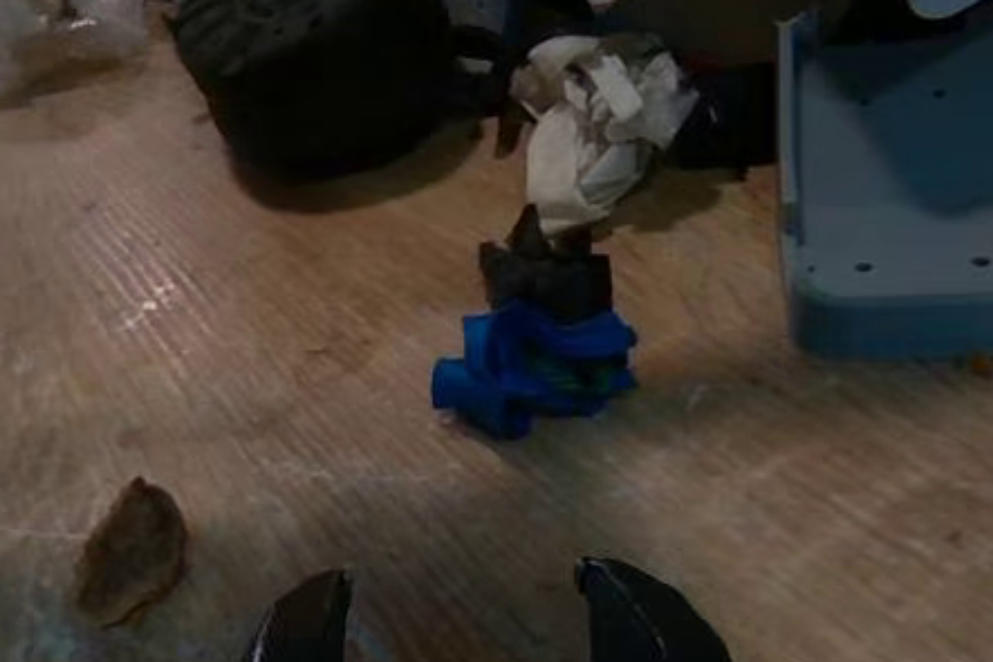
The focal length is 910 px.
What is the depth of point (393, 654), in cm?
13.9
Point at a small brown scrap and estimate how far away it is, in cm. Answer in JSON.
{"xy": [135, 548], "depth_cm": 16.1}
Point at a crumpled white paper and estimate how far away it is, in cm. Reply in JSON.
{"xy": [597, 122], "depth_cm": 18.9}
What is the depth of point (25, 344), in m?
0.236
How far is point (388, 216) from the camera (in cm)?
23.3
